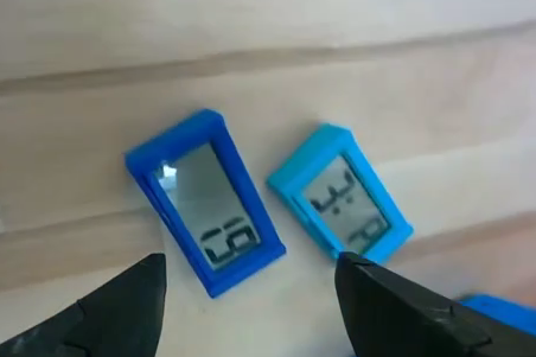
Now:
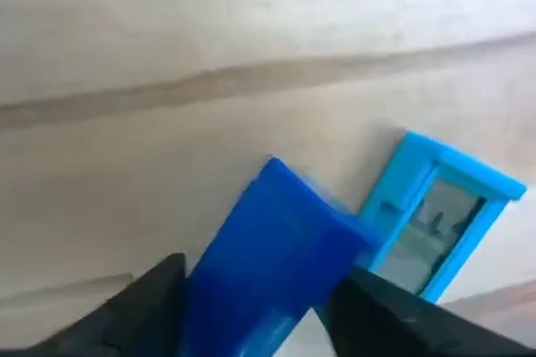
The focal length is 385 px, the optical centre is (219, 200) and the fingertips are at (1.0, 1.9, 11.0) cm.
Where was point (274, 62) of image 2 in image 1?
[257, 49]
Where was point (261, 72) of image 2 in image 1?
[249, 55]
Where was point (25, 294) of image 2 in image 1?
[80, 220]
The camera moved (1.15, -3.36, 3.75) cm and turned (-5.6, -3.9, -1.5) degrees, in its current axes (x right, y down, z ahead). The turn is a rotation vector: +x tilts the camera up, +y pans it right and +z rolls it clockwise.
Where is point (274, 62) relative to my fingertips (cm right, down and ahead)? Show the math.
In image 1: (257, 49)
Lens distortion: small
Without the rotation = (257, 49) rotated by (5.6, 3.9, 1.5) degrees = (291, 3)
Disparity in y = 3 - 62 = -59 px
Pixels from centre = 3 - 200 = -197 px
Depth = (focal length * move down - pixels from centre * move ahead) / disparity = (385 * (-3.36) - (-197) * 3.75) / (-59) = (-1293.6 - (-738.75)) / (-59) = -554.85 / (-59) = 9.4 cm
Right of the camera = (x - centre x) * depth / focal length = (274 - 219) * 9.4 / 385 = 1.3 cm
Down from the camera = (y - centre y) * depth / focal length = (62 - 200) * 9.4 / 385 = -3.4 cm
From the fingertips = (right, down, depth) - fingertips = (1.3, -3.4, 9.4) - (1.0, 1.9, 11.0) = (0.3, -5.3, -1.6) cm
Is that point where the fingertips would close? no
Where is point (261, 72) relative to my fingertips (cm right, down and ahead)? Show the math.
In image 1: (249, 55)
Lens distortion: small
Without the rotation = (249, 55) rotated by (5.6, 3.9, 1.5) degrees = (282, 10)
Disparity in y = 10 - 72 = -62 px
Pixels from centre = 10 - 200 = -190 px
Depth = (focal length * move down - pixels from centre * move ahead) / disparity = (385 * (-3.36) - (-190) * 3.75) / (-62) = (-1293.6 - (-712.5)) / (-62) = -581.1 / (-62) = 9.4 cm
Right of the camera = (x - centre x) * depth / focal length = (261 - 219) * 9.4 / 385 = 1.0 cm
Down from the camera = (y - centre y) * depth / focal length = (72 - 200) * 9.4 / 385 = -3.1 cm
From the fingertips = (right, down, depth) - fingertips = (1.0, -3.1, 9.4) - (1.0, 1.9, 11.0) = (0.0, -5.0, -1.6) cm
Is that point where the fingertips would close? no
